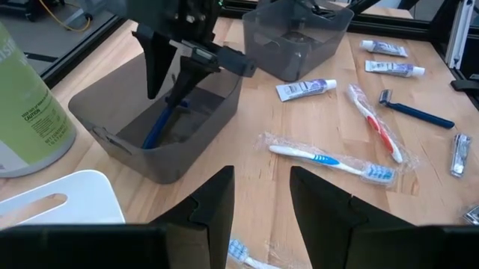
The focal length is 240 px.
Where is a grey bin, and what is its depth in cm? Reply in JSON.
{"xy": [287, 51], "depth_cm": 39.8}
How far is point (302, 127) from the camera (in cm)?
36.9
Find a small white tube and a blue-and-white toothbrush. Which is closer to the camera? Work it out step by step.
Small white tube: pixel (313, 87), depth ~ 40.9 cm
Blue-and-white toothbrush: pixel (378, 174), depth ~ 30.4 cm
Comparison: 30.4 < 40.9
Answer: blue-and-white toothbrush
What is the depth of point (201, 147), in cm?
31.9
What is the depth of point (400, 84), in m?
0.454
